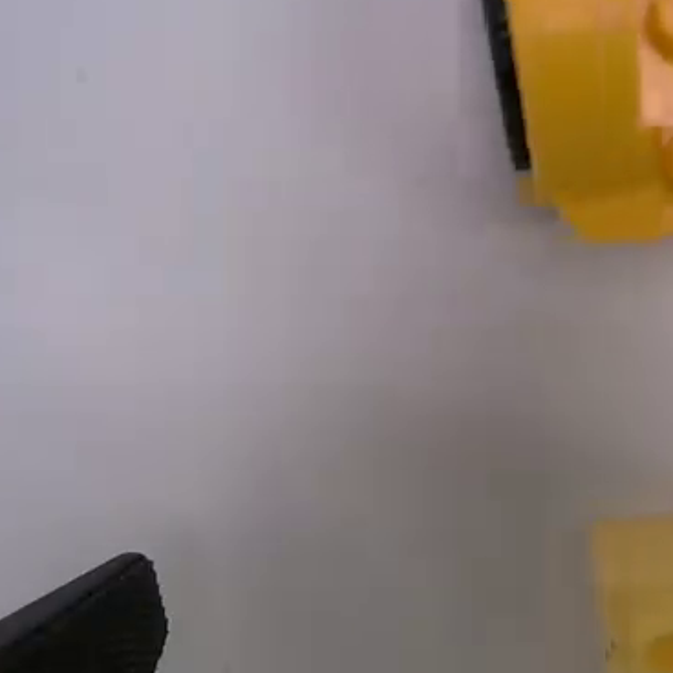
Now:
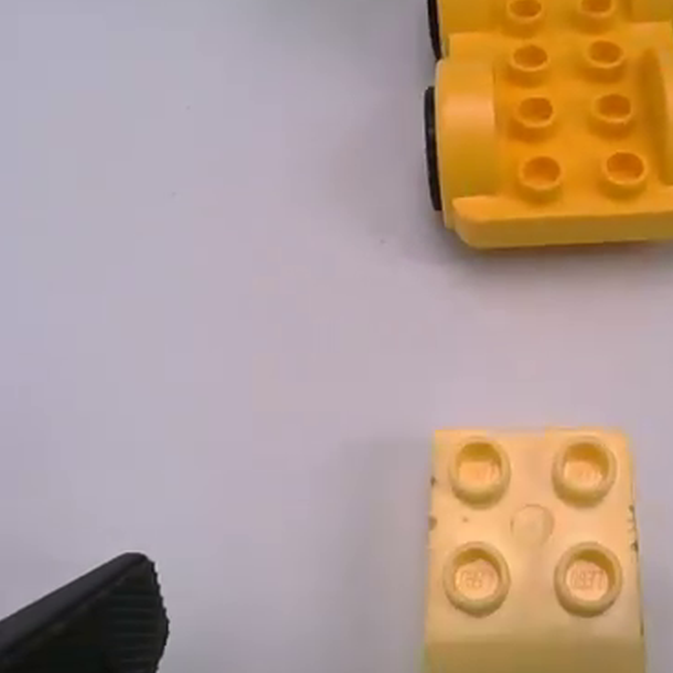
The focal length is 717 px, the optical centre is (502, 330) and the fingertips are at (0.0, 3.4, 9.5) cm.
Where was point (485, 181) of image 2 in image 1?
[611, 169]
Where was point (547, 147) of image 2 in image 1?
out of view
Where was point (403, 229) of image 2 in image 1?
[465, 172]
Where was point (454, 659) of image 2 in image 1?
out of view
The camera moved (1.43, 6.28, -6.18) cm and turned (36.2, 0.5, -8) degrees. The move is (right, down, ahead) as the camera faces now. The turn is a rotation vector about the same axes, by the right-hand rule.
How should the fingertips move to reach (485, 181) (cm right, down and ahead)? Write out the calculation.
Match in image 1: (611, 169)
Lens distortion: small
Without the rotation = (611, 169) rotated by (-36.2, -0.5, 8) degrees = (601, 659)
Disparity in y = 659 - 181 = 478 px
Pixels from centre = 659 - 330 = 329 px
Depth = (focal length × move down - pixels from centre × move ahead) / disparity = (717 × 6.28 - 329 × (-6.18)) / 478 = (4502.76 - (-2033.22)) / 478 = 6535.98 / 478 = 13.7 cm
Right of the camera = (x - centre x) × depth / focal length = (485 - 502) × 13.7 / 717 = -0.3 cm
Down from the camera = (y - centre y) × depth / focal length = (181 - 330) × 13.7 / 717 = -2.8 cm
Offset = (right, down, depth) - fingertips = (-0.3, -2.8, 13.7) - (0.0, 3.4, 9.5) = (-0.3, -6.2, 4.2) cm
Between the fingers? no
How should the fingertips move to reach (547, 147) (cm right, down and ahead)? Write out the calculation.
Match in image 1: out of view, so can't triangulate
Estimated depth ≈ 14.2 cm
Right of the camera = (x - centre x) × depth / focal length = (547 - 502) × 14.2 / 717 = 0.9 cm
Down from the camera = (y - centre y) × depth / focal length = (147 - 330) × 14.2 / 717 = -3.6 cm
Offset = (right, down, depth) - fingertips = (0.9, -3.6, 14.2) - (0.0, 3.4, 9.5) = (0.9, -7.0, 4.7) cm
Between the fingers? no
